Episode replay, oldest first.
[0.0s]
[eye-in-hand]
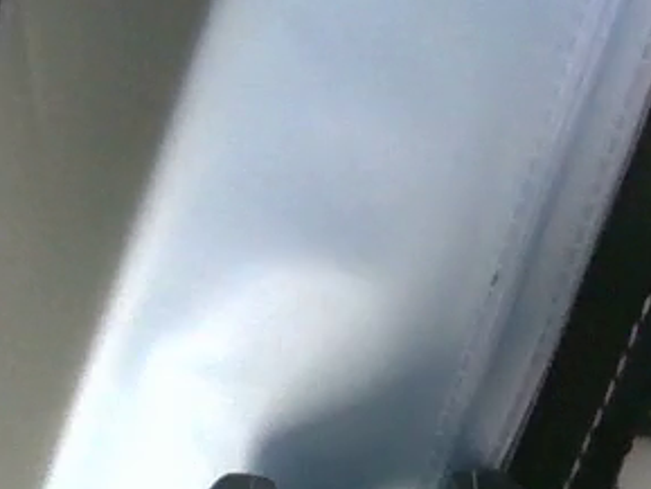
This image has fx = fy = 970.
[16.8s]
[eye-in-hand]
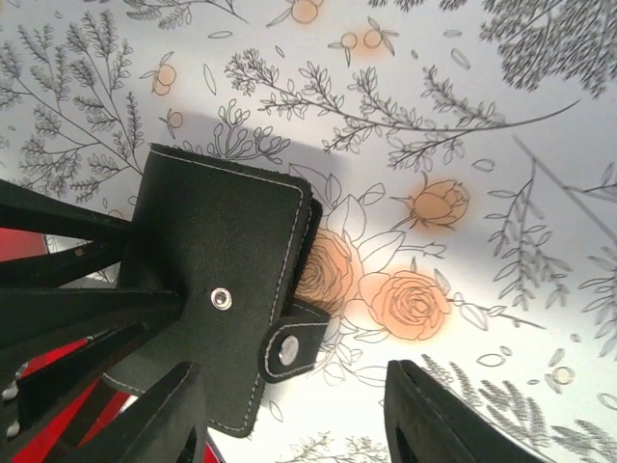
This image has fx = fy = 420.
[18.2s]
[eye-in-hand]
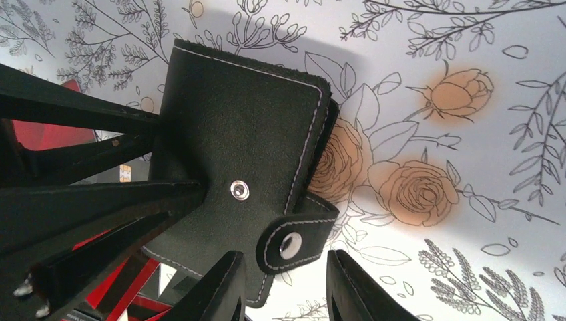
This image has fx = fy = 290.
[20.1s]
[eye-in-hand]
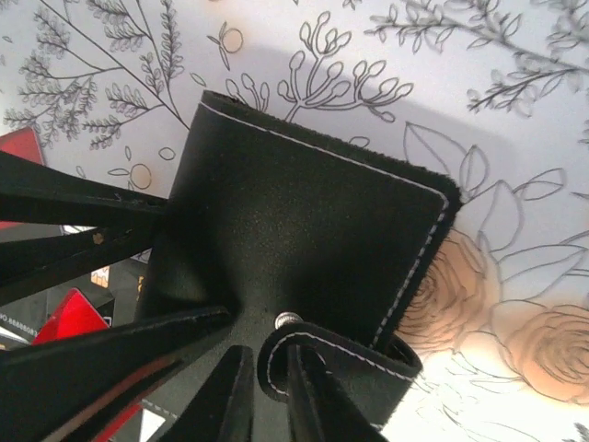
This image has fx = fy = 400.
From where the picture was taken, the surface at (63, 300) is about 158 millimetres away.
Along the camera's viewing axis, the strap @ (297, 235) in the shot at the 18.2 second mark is 99 millimetres out.
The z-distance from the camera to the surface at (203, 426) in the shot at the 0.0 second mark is 100 millimetres.
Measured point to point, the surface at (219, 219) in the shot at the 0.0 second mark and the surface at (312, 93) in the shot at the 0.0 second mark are 16 millimetres apart.
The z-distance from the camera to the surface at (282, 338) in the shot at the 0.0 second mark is 95 millimetres.
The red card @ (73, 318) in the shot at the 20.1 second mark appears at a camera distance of 155 millimetres.
